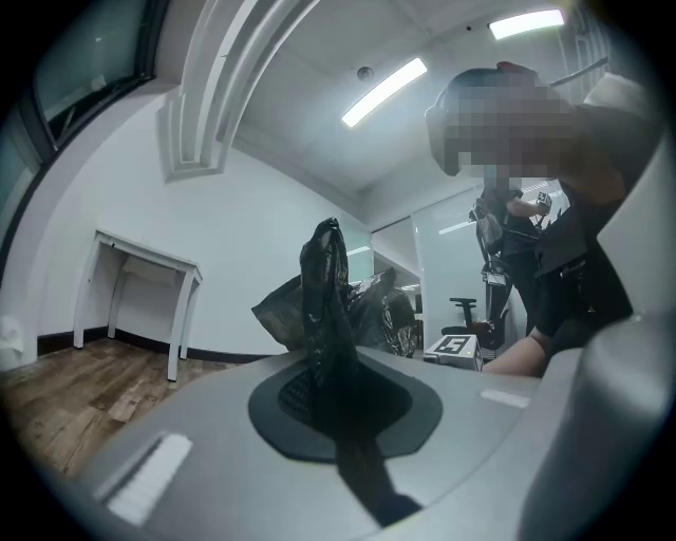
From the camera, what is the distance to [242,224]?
166.3 centimetres

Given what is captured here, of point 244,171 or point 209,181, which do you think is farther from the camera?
point 244,171

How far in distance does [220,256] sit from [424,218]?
112.11 inches

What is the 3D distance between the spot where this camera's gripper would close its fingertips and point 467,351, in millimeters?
219

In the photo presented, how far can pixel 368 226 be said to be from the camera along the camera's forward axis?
313.6 cm

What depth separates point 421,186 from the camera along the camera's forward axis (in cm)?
237.0

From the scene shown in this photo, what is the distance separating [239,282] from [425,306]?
2410mm

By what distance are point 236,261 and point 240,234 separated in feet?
1.077

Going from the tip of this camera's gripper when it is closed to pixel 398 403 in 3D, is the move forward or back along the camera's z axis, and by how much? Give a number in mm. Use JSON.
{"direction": "back", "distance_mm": 48}

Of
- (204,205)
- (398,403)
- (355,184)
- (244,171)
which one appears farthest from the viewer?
(355,184)

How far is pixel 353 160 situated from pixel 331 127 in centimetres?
68.1

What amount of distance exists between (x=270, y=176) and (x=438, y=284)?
285.0 cm

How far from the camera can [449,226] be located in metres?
2.012

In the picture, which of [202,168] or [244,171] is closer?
[202,168]

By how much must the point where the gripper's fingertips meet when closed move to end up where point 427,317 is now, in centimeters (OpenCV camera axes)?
(129.4, 65.2, 194.3)

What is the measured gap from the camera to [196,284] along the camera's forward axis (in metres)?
1.201

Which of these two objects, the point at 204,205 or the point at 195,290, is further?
the point at 204,205

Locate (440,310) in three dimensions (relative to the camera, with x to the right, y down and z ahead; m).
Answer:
(1.434, 0.573, 1.923)

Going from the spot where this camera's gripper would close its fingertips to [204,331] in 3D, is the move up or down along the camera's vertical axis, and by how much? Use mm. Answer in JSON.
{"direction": "down", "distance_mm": 546}

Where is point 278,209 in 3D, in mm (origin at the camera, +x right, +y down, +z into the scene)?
(-782, -793, 2009)

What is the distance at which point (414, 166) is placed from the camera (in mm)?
2466

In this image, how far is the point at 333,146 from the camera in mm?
2250

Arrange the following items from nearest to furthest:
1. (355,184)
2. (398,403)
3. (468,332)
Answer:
(398,403)
(468,332)
(355,184)

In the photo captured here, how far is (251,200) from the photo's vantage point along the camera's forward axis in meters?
1.794

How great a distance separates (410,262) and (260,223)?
2.445 metres

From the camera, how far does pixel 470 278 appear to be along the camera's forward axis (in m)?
1.709

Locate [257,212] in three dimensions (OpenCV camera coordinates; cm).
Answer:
(-98.6, -69.3, 181.0)
